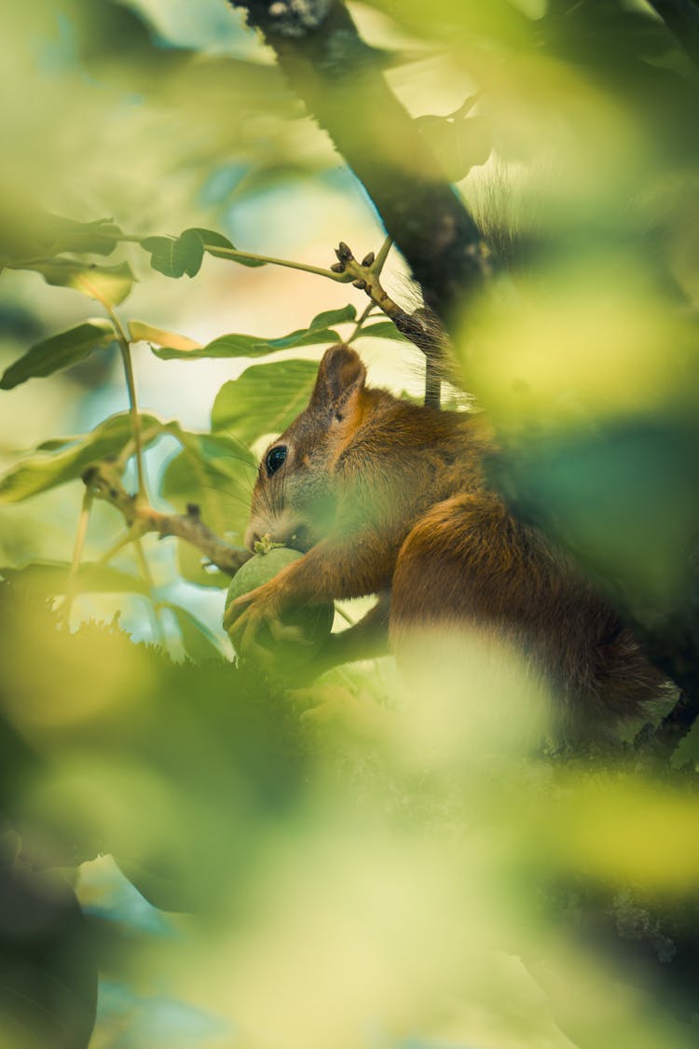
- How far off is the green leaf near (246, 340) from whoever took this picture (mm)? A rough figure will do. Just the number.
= 472
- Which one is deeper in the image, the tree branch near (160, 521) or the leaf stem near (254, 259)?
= tree branch
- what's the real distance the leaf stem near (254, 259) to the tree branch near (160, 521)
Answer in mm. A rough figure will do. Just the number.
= 123
